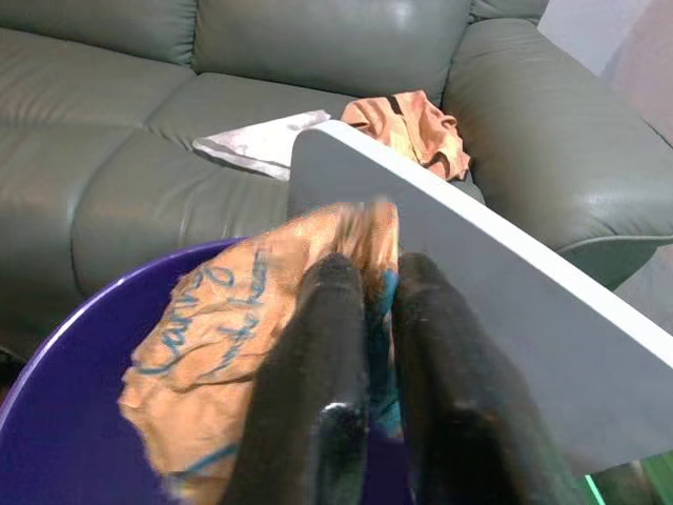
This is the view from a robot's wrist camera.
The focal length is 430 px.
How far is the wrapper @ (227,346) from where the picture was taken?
roughly 0.123 meters
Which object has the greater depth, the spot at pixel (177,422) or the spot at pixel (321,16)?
the spot at pixel (321,16)
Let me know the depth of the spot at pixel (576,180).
roughly 0.561 meters
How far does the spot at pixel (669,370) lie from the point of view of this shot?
roughly 0.278 meters
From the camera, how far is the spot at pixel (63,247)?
roughly 0.553 meters
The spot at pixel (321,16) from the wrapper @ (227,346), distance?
roughly 0.865 meters
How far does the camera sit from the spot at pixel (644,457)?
roughly 0.319 meters
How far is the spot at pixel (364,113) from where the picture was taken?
roughly 0.768 meters
